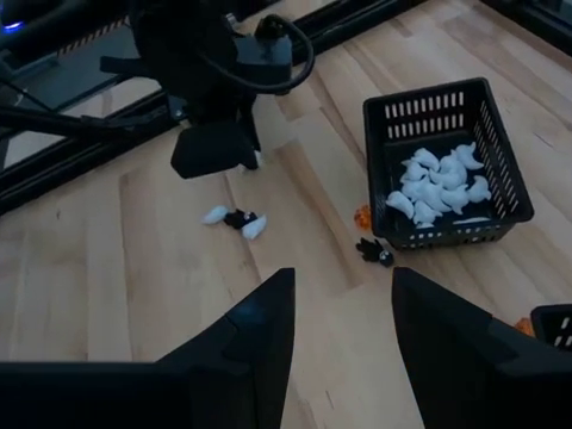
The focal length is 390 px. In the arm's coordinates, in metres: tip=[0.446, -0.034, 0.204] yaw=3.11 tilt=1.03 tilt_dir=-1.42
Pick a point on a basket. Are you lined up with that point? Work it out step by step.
Basket: at (435, 118)
Going straight down, the gripper lands at: (408, 417)
Error right in the picture ≈ 0.068 m
Error up in the picture ≈ 0.255 m
Picture right, in the arm's axes = (cos(yaw), sin(yaw)) = (cos(3.11), sin(3.11)) = (-1.000, 0.032)
Picture up, in the arm's axes = (-sin(yaw), cos(yaw)) = (-0.032, -1.000)
Move = error right × picture right + error up × picture up = 0.068 × (-1.000, 0.032) + 0.255 × (-0.032, -1.000) = (-0.076, -0.253) m
New position = tip + move = (0.446, -0.034) + (-0.076, -0.253) = (0.370, -0.287) m
Distance to move = √((-0.076)² + (-0.253)²) = 0.264 m
Lined up (within 0.02 m)? 0.264 ≥ 0.02, so no
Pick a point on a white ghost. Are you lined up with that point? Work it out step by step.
White ghost: at (397, 201)
Going straight down, the gripper lands at: (408, 417)
Error right in the picture ≈ 0.018 m (as if seen from straight overhead; perspective puts the point's pixel left of the landing spot)
Error up in the picture ≈ 0.170 m
Picture right, in the arm's axes = (cos(yaw), sin(yaw)) = (cos(3.11), sin(3.11)) = (-1.000, 0.032)
Picture up, in the arm's axes = (-sin(yaw), cos(yaw)) = (-0.032, -1.000)
Move = error right × picture right + error up × picture up = 0.018 × (-1.000, 0.032) + 0.170 × (-0.032, -1.000) = (-0.023, -0.169) m
New position = tip + move = (0.446, -0.034) + (-0.023, -0.169) = (0.423, -0.203) m
Distance to move = √((-0.023)² + (-0.169)²) = 0.171 m
Lined up (within 0.02 m)? 0.171 ≥ 0.02, so no
